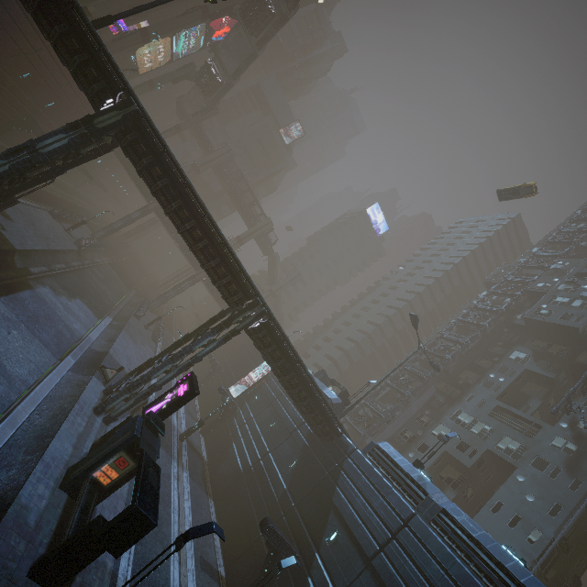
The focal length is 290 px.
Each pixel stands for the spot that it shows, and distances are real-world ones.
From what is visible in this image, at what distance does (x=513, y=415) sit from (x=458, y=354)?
31.7 feet

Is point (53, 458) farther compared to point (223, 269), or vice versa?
point (223, 269)

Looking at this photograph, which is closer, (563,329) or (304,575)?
(304,575)

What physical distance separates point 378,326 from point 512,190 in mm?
34124

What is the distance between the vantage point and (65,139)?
50.0 feet

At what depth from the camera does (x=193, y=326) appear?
254 feet

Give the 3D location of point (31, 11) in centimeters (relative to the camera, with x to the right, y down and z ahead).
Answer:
(-1263, -1360, 1416)

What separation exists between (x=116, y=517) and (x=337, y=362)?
51858mm

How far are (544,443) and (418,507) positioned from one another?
21163 mm

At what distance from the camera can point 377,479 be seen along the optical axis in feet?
64.4

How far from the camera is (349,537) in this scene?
58.2 ft

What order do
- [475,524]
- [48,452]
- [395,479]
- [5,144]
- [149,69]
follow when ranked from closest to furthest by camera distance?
1. [48,452]
2. [475,524]
3. [395,479]
4. [5,144]
5. [149,69]

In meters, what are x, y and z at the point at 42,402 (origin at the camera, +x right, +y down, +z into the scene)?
(-13.60, 5.89, 15.91)

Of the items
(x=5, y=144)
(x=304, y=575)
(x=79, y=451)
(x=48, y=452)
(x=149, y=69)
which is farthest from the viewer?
(x=149, y=69)

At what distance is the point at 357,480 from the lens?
20.3 meters

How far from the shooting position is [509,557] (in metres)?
14.3

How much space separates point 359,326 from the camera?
211 ft

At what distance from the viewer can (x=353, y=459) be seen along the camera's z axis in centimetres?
2170

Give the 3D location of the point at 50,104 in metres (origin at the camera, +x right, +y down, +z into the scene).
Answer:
(-27.79, -21.70, 33.62)

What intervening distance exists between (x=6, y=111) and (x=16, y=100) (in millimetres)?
1907

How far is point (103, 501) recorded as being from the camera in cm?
1386

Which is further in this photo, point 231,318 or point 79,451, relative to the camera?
point 231,318

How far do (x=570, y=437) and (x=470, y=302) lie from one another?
27.7 meters
